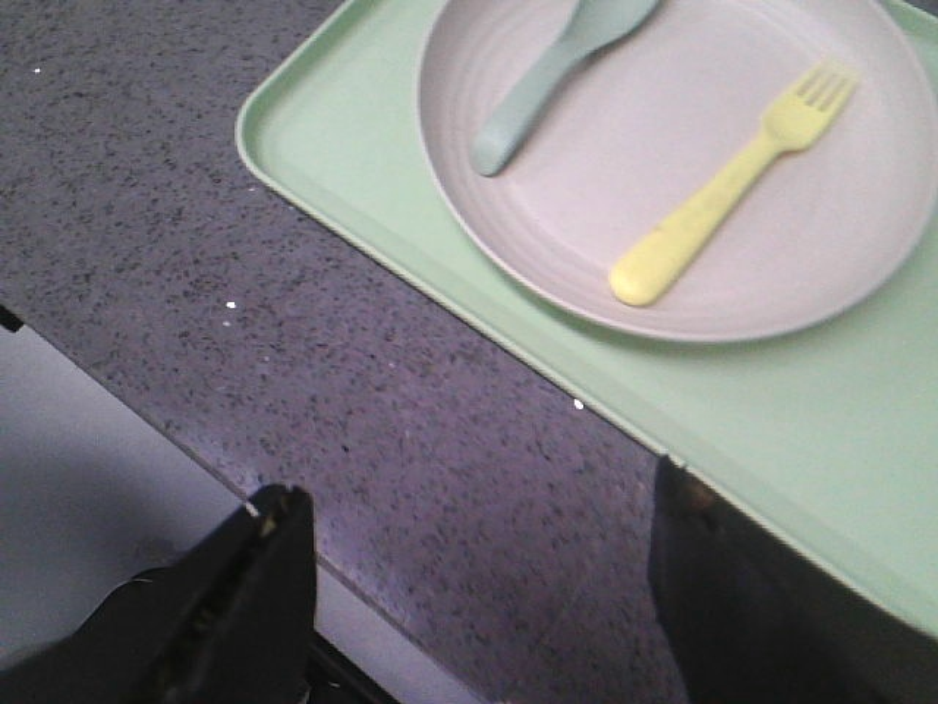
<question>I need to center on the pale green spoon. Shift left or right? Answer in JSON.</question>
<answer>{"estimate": "right"}</answer>
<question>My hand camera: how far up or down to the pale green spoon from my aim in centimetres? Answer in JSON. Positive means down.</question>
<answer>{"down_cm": -9}</answer>
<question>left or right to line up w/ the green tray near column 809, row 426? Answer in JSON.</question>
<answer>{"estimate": "right"}</answer>
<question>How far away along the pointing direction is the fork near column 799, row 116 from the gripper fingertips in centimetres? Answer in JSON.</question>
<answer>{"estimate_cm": 26}</answer>
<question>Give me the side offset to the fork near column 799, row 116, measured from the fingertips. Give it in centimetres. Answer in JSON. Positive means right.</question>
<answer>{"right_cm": 15}</answer>
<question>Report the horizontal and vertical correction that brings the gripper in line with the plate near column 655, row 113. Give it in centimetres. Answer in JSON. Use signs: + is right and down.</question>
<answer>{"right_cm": 9, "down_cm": -5}</answer>
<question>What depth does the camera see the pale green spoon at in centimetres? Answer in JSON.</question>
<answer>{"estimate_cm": 36}</answer>
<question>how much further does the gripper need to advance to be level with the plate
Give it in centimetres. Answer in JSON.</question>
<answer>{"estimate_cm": 27}</answer>
